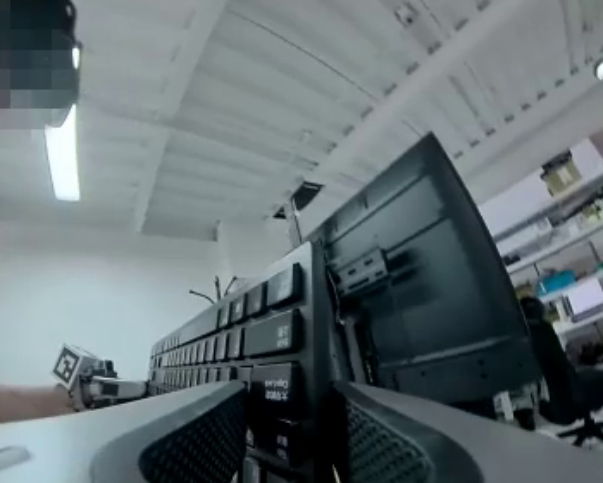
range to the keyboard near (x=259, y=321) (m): 0.112
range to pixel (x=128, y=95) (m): 1.365
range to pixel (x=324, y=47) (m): 1.494
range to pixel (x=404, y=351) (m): 0.638
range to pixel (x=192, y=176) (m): 2.205
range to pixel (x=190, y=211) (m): 2.618
